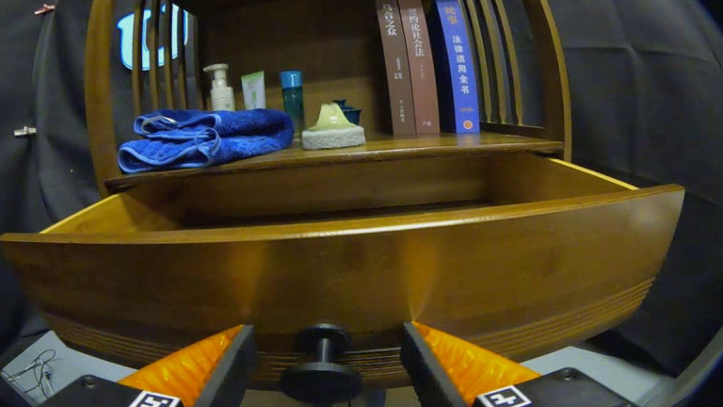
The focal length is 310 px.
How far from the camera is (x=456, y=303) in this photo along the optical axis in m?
0.136

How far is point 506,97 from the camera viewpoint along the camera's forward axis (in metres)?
0.418

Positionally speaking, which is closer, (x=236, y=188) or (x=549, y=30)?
(x=549, y=30)

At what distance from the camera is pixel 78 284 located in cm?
12.1

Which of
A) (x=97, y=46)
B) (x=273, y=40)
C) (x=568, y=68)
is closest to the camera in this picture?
(x=97, y=46)

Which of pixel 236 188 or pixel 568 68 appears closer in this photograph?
pixel 236 188

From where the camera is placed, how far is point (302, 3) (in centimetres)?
51.5

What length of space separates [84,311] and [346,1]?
28.01 inches

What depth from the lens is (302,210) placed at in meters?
0.453

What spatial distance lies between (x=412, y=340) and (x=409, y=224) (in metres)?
0.059

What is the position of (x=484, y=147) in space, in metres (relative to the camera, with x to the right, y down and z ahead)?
(0.122, -0.062, 0.283)

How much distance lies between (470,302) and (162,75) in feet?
1.806

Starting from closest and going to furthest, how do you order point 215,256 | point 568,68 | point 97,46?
point 215,256 < point 97,46 < point 568,68

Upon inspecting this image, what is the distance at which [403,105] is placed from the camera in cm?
44.3

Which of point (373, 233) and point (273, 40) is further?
point (273, 40)

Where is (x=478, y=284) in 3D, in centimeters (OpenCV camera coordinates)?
(5.6, 4.3, 13.3)

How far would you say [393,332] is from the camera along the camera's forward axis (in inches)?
5.42

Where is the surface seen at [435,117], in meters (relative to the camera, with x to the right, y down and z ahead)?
(0.116, -0.151, 0.450)

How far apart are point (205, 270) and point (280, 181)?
32.5 cm

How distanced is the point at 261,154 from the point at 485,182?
33.0 centimetres

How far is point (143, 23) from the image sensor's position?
29.4 cm

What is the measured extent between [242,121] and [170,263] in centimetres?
24.3

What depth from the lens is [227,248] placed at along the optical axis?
0.120 meters
